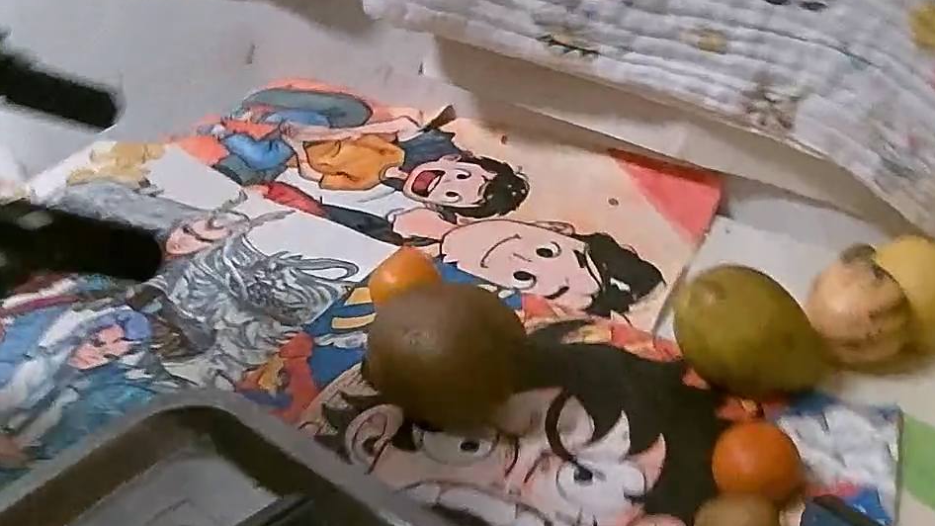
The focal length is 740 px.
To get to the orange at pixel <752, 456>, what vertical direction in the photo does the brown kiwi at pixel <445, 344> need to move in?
down

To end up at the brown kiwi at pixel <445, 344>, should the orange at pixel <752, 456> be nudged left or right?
left

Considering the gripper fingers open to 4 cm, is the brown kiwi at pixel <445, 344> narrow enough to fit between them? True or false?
false

